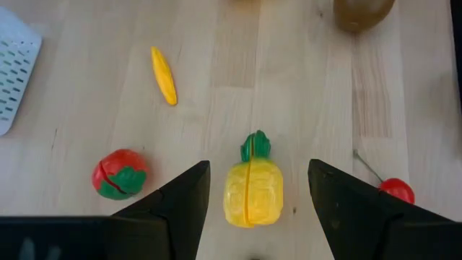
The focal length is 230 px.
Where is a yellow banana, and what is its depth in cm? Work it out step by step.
Location: (164, 74)
Endpoints: (153, 46), (173, 104)
Size in the image = sqrt((173 - 153)^2 + (104 - 46)^2) = 61 px
Physical size: about 6.5 cm
Depth = focal length * physical size / size in the image = 230 * 6.5 / 61 = 24.5 cm
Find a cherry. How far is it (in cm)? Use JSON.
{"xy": [396, 189], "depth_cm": 18.3}
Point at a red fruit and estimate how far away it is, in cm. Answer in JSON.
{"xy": [119, 173], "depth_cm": 18.8}
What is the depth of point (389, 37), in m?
0.233
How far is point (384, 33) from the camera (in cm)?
23.4
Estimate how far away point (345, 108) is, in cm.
22.0
